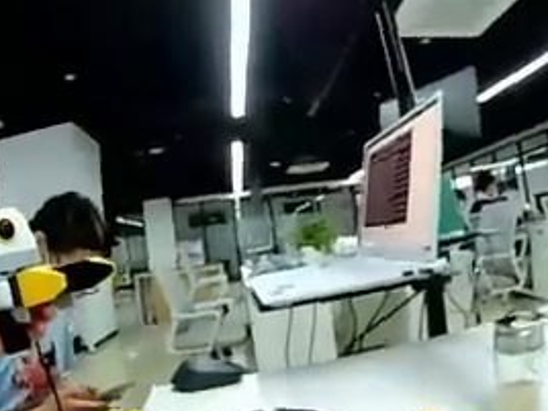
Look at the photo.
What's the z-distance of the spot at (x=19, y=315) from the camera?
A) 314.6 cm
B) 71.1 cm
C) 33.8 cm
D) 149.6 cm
C

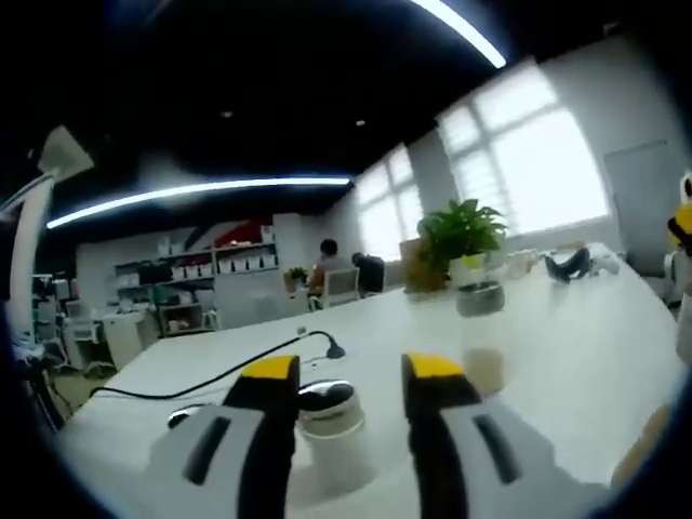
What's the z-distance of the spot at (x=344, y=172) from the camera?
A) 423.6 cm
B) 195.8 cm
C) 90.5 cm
A

